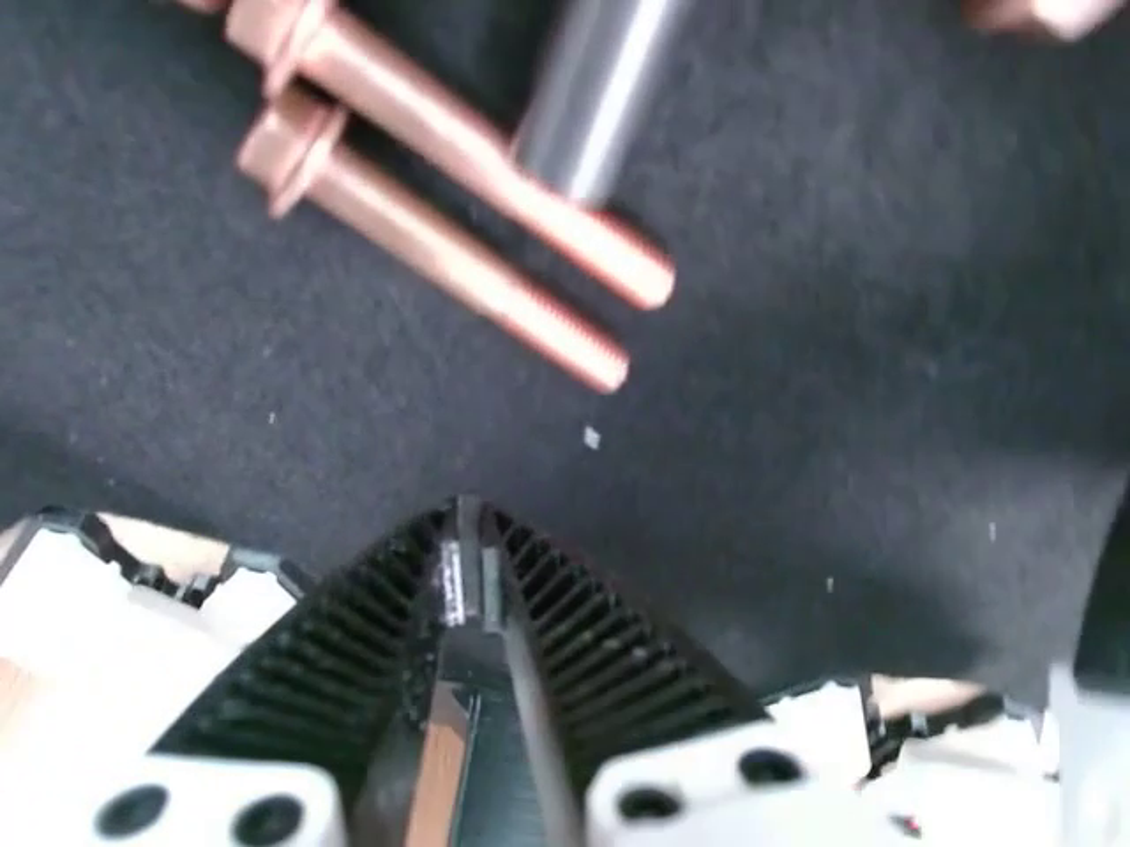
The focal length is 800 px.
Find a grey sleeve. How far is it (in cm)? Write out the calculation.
Position in the image: (590, 90)
Endpoints: (544, 66), (644, 106)
Size in pixels = sqrt((644 - 544)^2 + (106 - 66)^2) = 108 px
Actual size ≈ 1.5 cm
Distance = focal length * actual size / size in pixels = 800 * 1.5 / 108 = 11.1 cm
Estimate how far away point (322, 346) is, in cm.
16.3
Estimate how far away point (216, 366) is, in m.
0.173
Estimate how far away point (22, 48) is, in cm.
13.2
